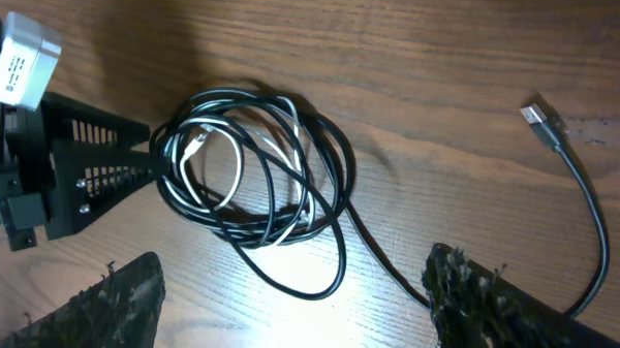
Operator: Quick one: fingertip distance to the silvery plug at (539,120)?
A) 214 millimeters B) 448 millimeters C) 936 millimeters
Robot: A
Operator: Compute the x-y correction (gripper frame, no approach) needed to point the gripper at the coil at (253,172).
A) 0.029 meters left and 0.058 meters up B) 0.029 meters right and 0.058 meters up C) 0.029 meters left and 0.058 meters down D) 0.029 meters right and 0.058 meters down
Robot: C
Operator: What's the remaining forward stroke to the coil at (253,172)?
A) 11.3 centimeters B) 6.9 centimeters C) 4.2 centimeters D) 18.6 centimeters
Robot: D
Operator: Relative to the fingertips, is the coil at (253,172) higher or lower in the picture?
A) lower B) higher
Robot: B
